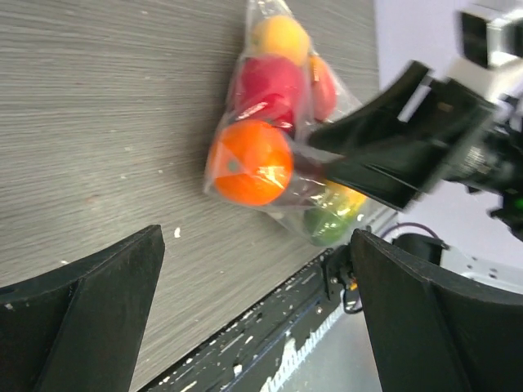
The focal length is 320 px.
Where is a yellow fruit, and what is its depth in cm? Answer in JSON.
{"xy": [279, 36], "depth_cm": 32.1}
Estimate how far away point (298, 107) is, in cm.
31.0
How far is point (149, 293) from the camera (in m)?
0.13
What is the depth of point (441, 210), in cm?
75.7
